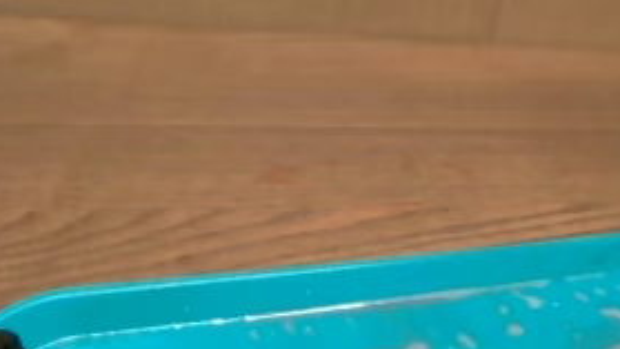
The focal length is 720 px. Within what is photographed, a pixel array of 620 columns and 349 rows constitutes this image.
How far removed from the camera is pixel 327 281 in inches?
13.95

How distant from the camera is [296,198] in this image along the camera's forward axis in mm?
429

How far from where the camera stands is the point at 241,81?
21.37 inches

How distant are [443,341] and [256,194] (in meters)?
0.144

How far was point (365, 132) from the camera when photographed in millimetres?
500

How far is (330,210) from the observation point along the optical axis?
1.383ft

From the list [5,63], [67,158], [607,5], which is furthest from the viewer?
[607,5]

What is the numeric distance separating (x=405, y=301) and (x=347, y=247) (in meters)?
0.050

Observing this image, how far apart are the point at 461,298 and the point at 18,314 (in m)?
0.202

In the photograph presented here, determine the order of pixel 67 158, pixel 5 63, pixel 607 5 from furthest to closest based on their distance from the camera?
1. pixel 607 5
2. pixel 5 63
3. pixel 67 158

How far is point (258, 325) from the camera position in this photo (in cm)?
33.7

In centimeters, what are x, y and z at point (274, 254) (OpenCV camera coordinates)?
(-1.7, 4.1, 38.5)

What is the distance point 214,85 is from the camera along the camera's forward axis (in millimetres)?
532

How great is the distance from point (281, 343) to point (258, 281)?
3.2cm

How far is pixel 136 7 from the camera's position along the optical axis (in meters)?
0.607

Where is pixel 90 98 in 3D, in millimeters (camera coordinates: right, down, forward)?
(-146, -51, 496)

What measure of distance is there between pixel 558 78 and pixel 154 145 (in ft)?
1.178

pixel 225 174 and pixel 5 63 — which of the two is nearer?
pixel 225 174

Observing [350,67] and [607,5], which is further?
[607,5]

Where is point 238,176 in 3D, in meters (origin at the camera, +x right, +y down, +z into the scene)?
(-0.041, 0.001, 0.440)

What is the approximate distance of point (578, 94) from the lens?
59.4 cm

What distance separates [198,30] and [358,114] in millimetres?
176
